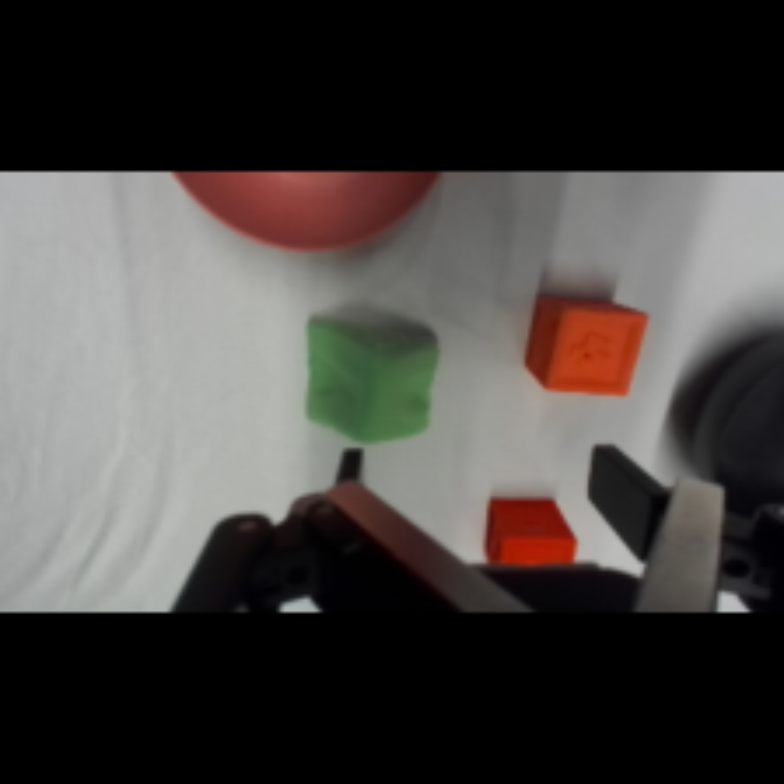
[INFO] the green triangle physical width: 3.6 inches
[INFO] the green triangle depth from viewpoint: 11.0 inches
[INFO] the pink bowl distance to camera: 10.8 inches
